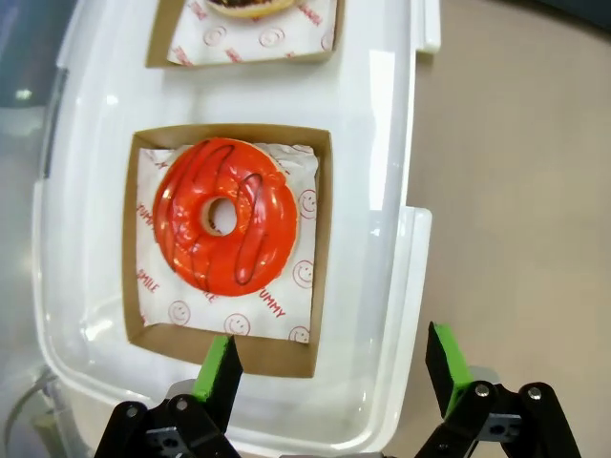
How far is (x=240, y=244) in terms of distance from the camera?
188 mm

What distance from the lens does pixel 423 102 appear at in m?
0.207

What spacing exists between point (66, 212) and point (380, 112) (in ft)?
0.864

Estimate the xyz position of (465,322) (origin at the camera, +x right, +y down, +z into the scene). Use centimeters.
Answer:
(10.7, 5.9, 20.9)

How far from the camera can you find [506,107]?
7.81 inches

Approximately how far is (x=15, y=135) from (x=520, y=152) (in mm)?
386

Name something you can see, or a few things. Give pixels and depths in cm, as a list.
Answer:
- small cardboard tray [321, 238]: 21.0 cm

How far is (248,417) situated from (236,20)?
11.37 inches

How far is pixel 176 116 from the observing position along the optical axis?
0.230 metres

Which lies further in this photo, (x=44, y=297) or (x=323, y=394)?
(x=44, y=297)

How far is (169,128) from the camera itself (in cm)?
19.8

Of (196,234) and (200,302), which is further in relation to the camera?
(200,302)

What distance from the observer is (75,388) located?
0.234 metres

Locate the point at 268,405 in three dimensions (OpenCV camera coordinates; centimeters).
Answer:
(-2.6, 12.2, 22.6)

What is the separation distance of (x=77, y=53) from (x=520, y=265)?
1.287 ft

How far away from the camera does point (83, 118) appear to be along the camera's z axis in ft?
0.796

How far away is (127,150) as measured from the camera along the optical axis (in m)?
0.238

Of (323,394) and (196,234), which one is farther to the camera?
(323,394)
